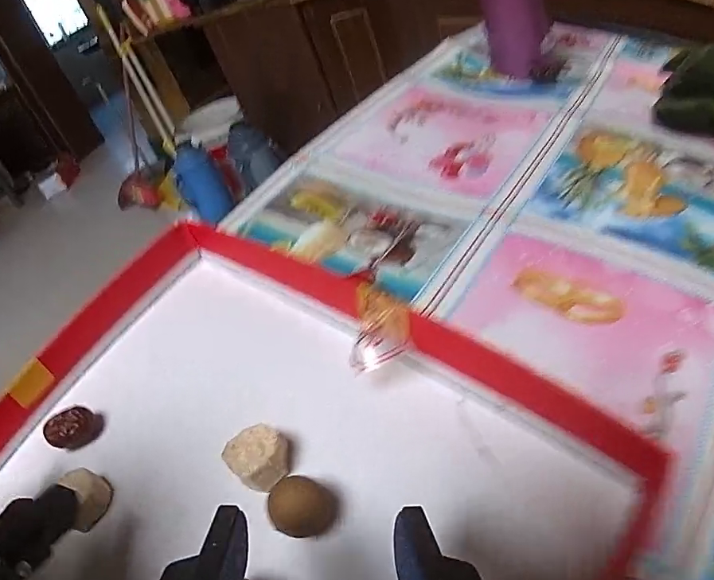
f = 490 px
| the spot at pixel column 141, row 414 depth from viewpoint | 20.5 cm. |
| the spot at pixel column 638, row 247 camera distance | 22.2 cm. |
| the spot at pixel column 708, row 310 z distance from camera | 18.6 cm. |
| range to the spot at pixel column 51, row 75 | 272.7 cm. |
